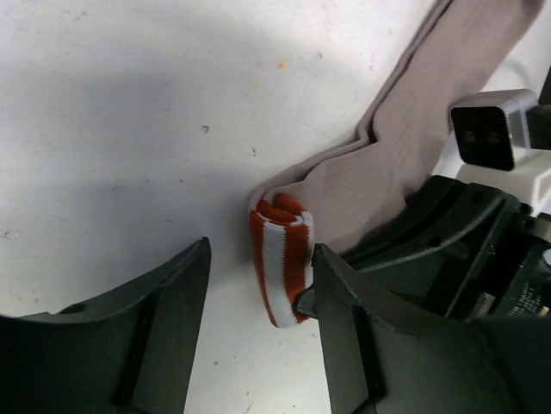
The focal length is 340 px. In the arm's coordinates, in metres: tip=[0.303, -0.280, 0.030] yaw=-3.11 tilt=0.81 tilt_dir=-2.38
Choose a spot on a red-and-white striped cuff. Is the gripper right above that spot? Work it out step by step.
Red-and-white striped cuff: at (281, 226)
Going straight down, the gripper lands at: (257, 246)
Error right in the picture ≈ 0.007 m
Error up in the picture ≈ 0.012 m
Picture right, in the arm's axes = (cos(yaw), sin(yaw)) = (cos(-3.11), sin(-3.11)) = (-1.000, -0.032)
Picture up, in the arm's axes = (-sin(yaw), cos(yaw)) = (0.032, -1.000)
Move = error right × picture right + error up × picture up = 0.007 × (-1.000, -0.032) + 0.012 × (0.032, -1.000) = (-0.007, -0.012) m
New position = tip + move = (0.303, -0.280) + (-0.007, -0.012) = (0.296, -0.292) m
Length of the move = √((-0.007)² + (-0.012)²) = 0.014 m
Lined up (within 0.02 m)? 0.014 < 0.02, so yes
